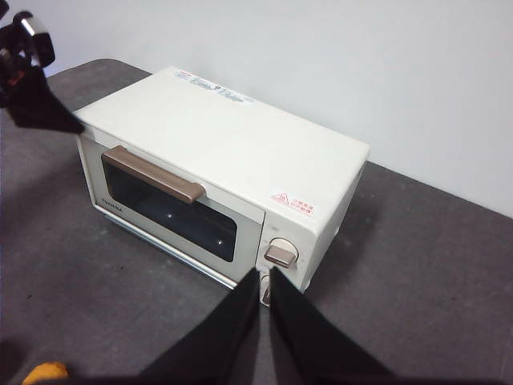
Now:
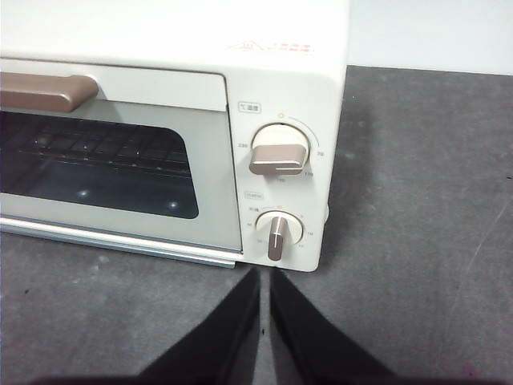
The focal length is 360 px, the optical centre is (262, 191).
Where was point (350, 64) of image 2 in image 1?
[383, 166]
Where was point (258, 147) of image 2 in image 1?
[272, 246]
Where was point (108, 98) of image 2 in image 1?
[207, 196]
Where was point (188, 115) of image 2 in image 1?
[243, 218]
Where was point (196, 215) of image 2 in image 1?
[231, 261]
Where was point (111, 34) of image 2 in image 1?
[219, 165]
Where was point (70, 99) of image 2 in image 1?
[191, 199]
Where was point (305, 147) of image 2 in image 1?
[295, 255]
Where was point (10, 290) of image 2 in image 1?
[113, 264]
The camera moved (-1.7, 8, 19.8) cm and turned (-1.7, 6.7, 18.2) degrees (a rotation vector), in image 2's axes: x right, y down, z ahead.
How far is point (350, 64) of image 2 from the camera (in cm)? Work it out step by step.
Same point in image 1: (383, 166)
Lens distortion: small
Without the rotation = (383, 166) rotated by (1.7, -6.7, -18.2) degrees = (324, 127)
Disparity in y = 127 - 64 = 63 px
Pixels from centre = 127 - 191 = -64 px
Depth = (focal length * move down - pixels from centre * move ahead) / disparity = (360 * 8 - (-64) * 19.8) / 63 = (2880 - (-1267.2)) / 63 = 4147.2 / 63 = 65.8 cm
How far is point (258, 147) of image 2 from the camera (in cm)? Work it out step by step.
Same point in image 1: (272, 246)
Lens distortion: small
Without the rotation = (272, 246) rotated by (1.7, -6.7, -18.2) degrees = (246, 236)
Disparity in y = 236 - 147 = 89 px
Pixels from centre = 236 - 191 = 45 px
Depth = (focal length * move down - pixels from centre * move ahead) / disparity = (360 * 8 - 45 * 19.8) / 89 = (2880 - 891) / 89 = 1989 / 89 = 22.3 cm
